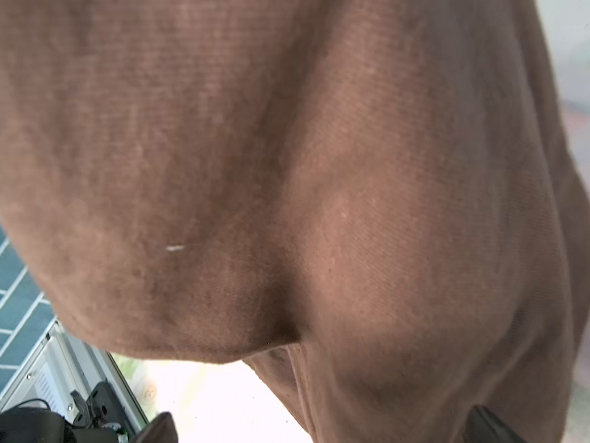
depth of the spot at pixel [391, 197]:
2.7 inches
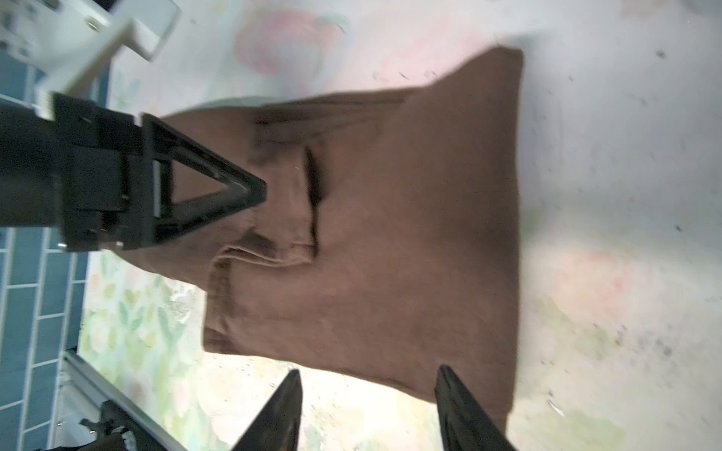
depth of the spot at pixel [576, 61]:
7.2 inches
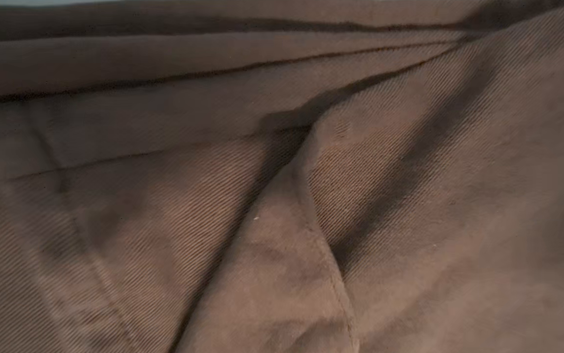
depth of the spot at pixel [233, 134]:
5.2 inches
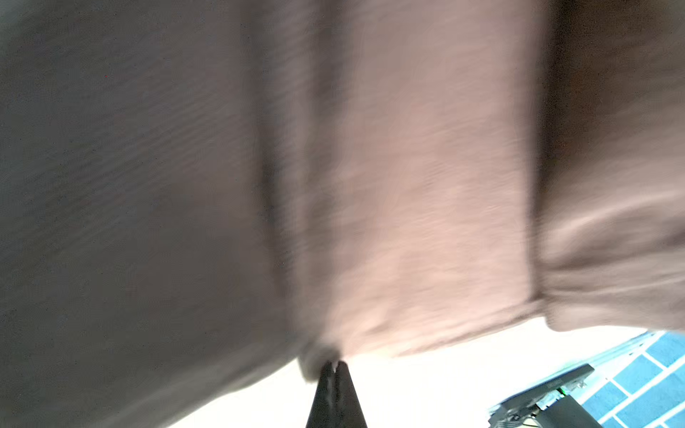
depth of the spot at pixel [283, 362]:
4.1 inches
